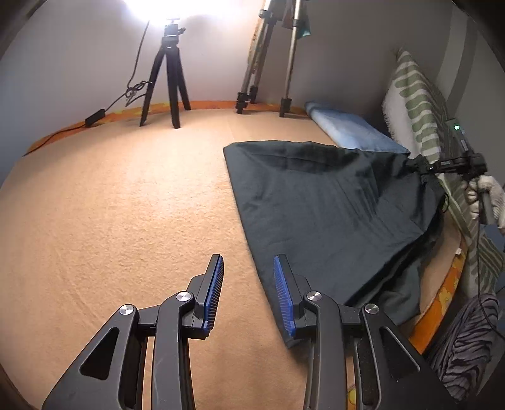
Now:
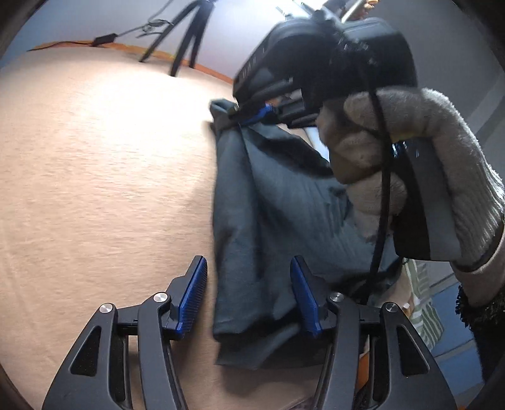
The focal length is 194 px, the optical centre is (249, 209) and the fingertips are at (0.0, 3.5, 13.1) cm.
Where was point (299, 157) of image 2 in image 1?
[318, 158]
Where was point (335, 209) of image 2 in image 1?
[367, 191]
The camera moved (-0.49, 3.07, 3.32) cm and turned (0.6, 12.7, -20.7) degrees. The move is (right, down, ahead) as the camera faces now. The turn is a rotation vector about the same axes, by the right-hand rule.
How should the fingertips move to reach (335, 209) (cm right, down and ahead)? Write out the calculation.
Match in image 1: (367, 191)
Lens distortion: too large to triangulate
Depth ~ 25.1 cm
Right of the camera ~ 12.0 cm
Down from the camera ~ 0.0 cm
Offset = (right, down, depth) - fingertips = (12.0, 0.0, 25.1) - (0.0, 3.5, 13.1) = (12.0, -3.5, 12.0) cm
Between the fingers? no
